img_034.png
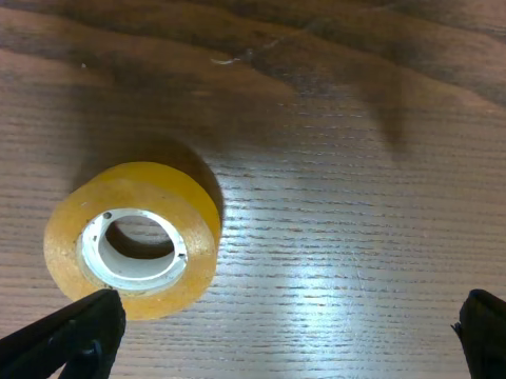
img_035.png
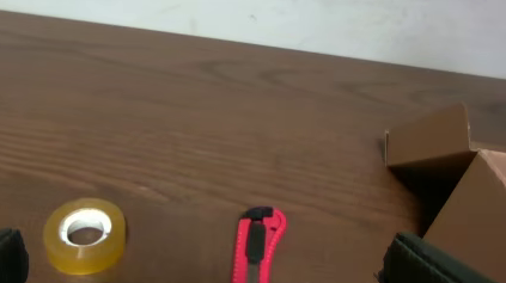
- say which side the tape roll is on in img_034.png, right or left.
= left
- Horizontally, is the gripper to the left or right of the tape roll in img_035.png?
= right
